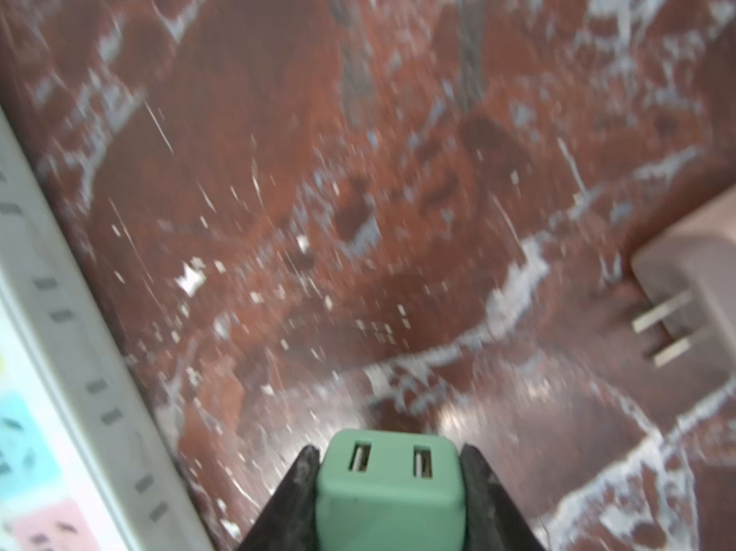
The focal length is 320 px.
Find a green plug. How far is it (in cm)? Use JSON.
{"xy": [388, 481], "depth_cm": 7.7}
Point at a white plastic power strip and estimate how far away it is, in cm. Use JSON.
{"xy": [66, 484], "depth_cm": 11.7}
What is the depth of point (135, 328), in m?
0.139
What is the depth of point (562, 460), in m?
0.128
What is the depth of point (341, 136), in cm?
12.1
